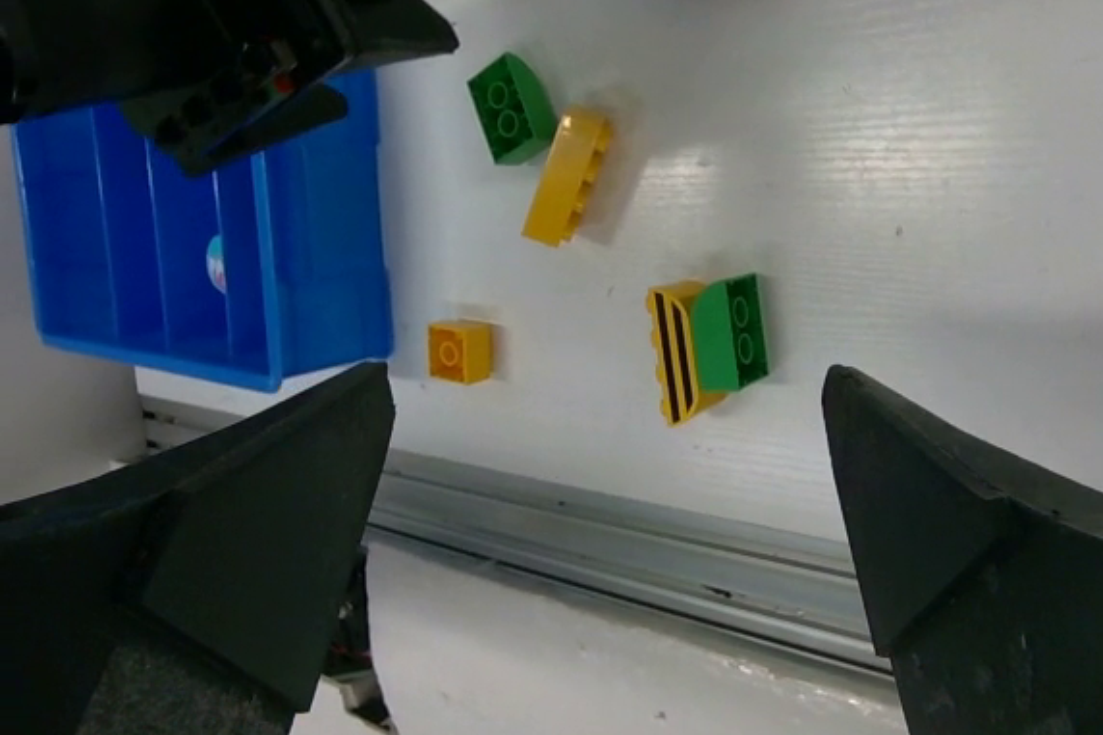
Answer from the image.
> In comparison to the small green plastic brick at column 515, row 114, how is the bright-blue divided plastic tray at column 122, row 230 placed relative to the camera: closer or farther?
Farther.
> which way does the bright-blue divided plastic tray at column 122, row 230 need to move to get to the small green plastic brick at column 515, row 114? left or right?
Right.
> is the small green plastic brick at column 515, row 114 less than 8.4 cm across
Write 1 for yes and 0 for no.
1
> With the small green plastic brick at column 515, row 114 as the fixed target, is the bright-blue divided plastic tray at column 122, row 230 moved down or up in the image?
Up.
